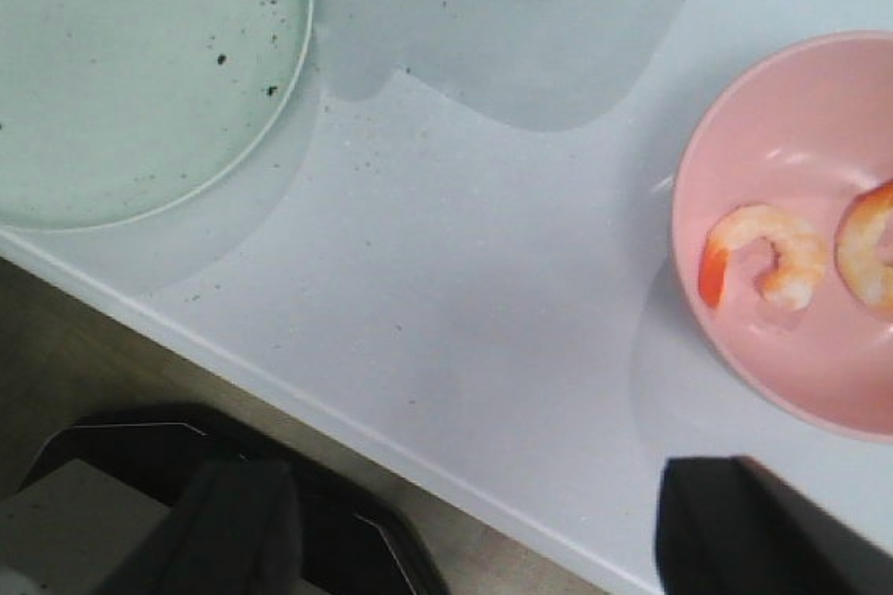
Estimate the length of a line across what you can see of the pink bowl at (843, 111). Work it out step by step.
True span ~ 12.3 cm
Edge pixels: (819, 38), (819, 425)
Span in the image = 425 - 38 = 387 px
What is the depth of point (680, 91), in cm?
30.8
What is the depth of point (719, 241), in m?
0.283
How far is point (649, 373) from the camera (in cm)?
28.8
